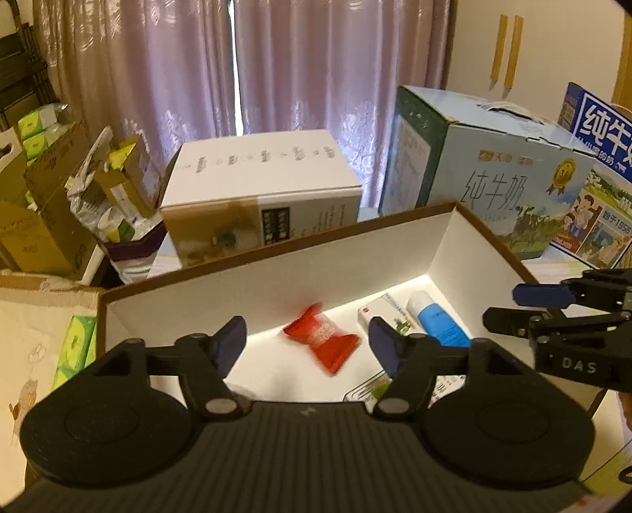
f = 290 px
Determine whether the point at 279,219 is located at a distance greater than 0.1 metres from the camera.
yes
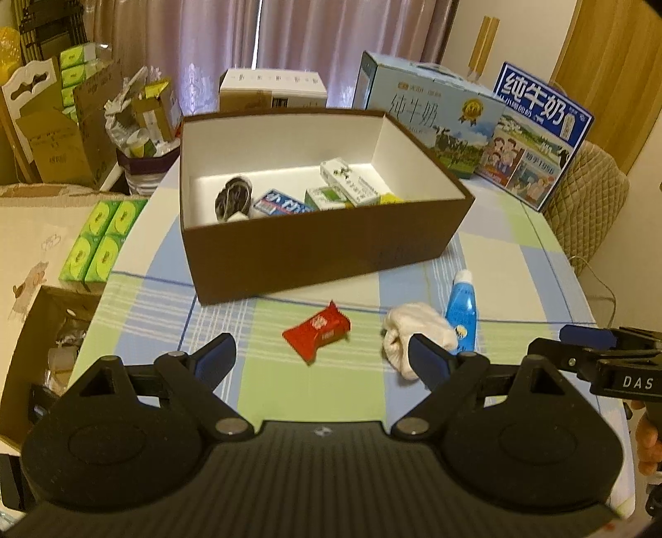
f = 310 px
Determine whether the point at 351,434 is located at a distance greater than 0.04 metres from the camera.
yes
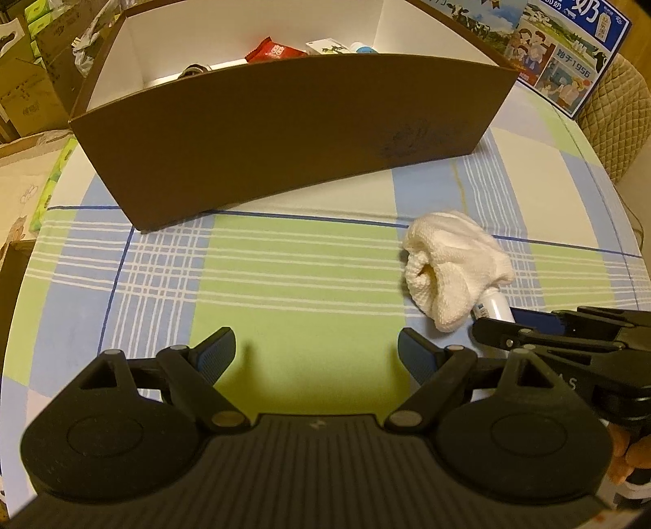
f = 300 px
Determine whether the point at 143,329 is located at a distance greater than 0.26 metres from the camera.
no
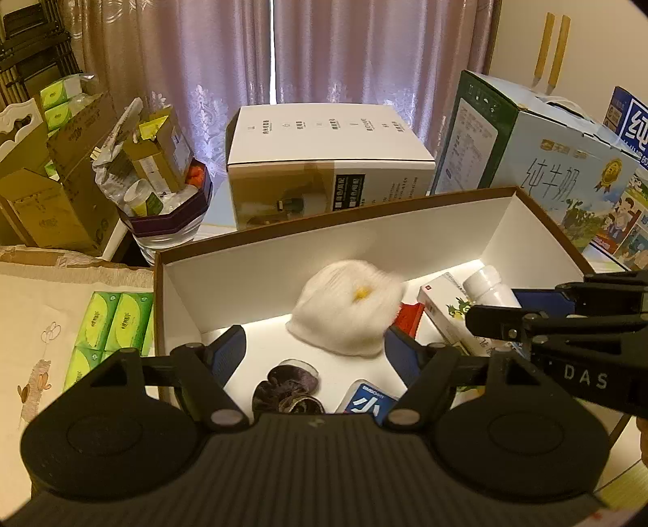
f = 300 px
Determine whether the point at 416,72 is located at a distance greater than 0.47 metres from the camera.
yes
